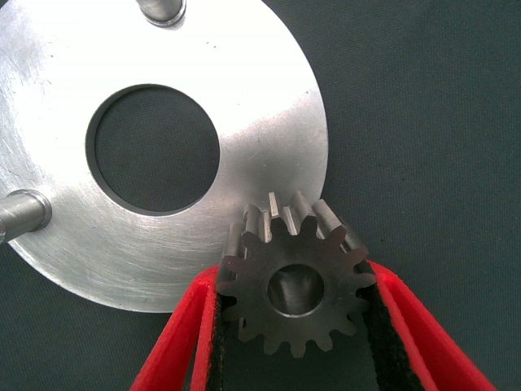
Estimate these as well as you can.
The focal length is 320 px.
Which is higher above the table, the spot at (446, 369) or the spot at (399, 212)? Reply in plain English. The one that's higher is the spot at (446, 369).
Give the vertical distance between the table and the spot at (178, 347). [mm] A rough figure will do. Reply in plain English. Measured up from the table, the spot at (178, 347) is at 66 millimetres.
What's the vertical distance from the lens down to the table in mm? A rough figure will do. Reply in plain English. The camera is 128 millimetres above the table.
